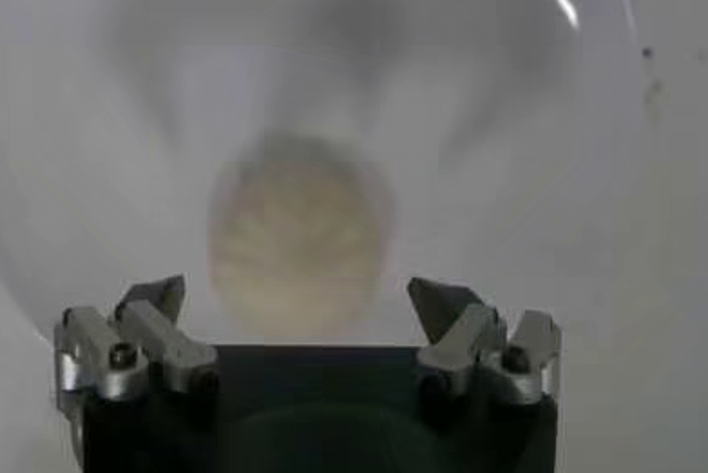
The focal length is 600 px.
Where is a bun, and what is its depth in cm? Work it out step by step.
Pixel: (297, 229)
Opposite edges: (209, 231), (384, 240)
Span in pixels = sqrt((384 - 209)**2 + (240 - 231)**2) = 175 px
Real span ~ 9.1 cm
Distance from the camera = focal length * real span / span in pixels = 600 * 9.1 / 175 = 31.2 cm
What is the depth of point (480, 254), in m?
0.32
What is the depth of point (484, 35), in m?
0.31
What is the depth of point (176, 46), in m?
0.29
